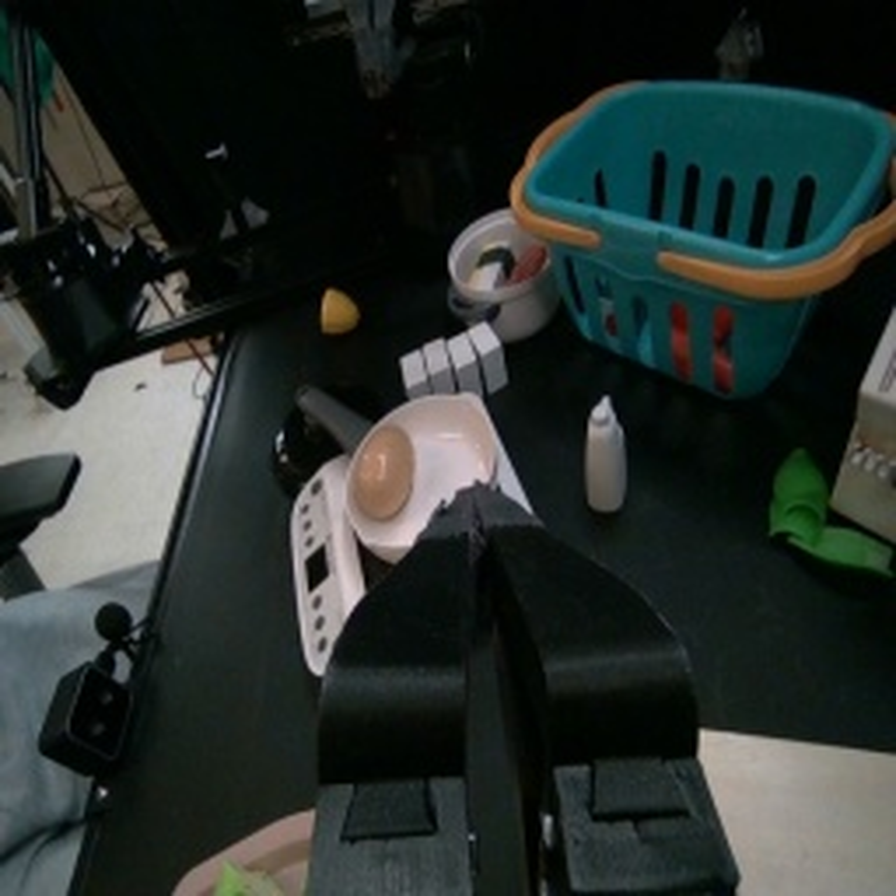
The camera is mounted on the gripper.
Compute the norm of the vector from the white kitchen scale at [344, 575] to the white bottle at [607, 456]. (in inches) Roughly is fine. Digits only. 8
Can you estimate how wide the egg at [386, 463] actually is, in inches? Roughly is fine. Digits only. 2
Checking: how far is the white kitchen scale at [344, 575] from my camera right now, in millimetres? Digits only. 389
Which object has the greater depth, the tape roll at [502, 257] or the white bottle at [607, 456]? tape roll
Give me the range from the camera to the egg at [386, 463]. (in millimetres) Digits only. 387
